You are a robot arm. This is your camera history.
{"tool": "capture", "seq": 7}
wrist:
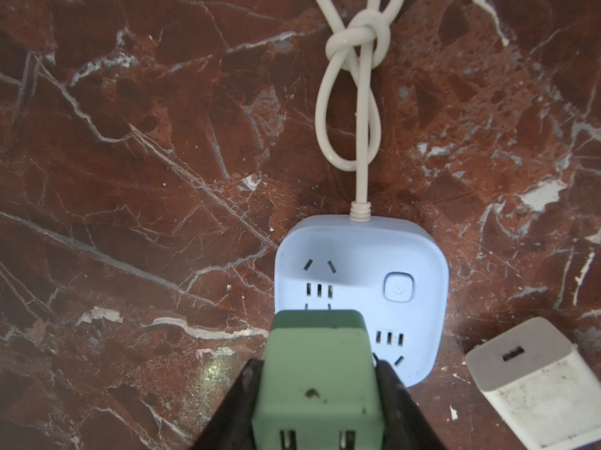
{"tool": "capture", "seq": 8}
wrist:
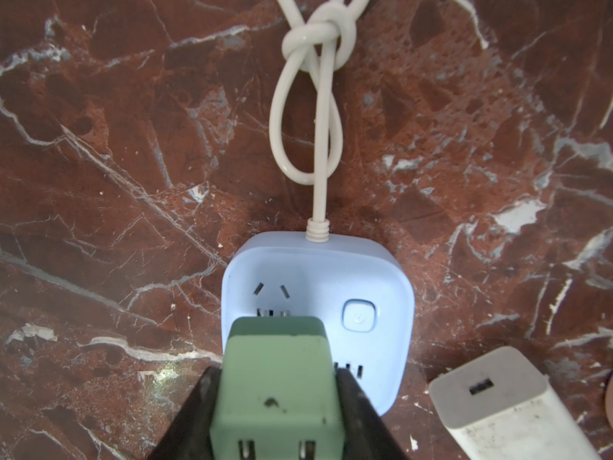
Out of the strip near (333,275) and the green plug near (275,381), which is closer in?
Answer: green plug
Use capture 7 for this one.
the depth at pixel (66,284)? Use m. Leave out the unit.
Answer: 0.238
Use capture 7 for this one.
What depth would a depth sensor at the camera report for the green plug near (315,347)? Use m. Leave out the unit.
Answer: 0.093
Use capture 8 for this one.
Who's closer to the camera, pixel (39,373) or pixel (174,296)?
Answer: pixel (174,296)
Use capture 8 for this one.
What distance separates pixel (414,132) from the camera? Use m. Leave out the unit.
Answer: 0.138
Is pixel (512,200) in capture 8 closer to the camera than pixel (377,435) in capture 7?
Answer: No
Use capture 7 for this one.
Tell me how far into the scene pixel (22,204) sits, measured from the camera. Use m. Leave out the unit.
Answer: 0.223
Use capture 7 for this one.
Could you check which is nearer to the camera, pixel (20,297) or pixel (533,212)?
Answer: pixel (533,212)
